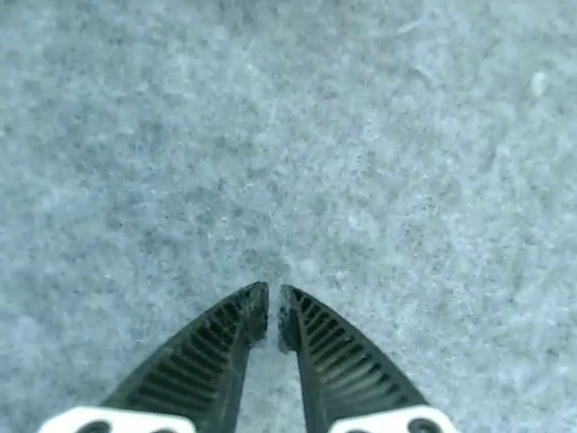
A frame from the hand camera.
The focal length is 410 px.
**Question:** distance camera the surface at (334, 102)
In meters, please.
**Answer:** 0.144 meters

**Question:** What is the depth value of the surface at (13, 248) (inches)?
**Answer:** 5.0 inches

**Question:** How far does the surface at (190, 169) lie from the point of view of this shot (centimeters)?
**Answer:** 13.5 centimeters

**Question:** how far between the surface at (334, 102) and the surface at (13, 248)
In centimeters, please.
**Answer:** 11.4 centimeters

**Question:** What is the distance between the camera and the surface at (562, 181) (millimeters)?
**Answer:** 151 millimeters

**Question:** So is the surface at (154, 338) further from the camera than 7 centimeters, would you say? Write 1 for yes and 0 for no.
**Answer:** 1

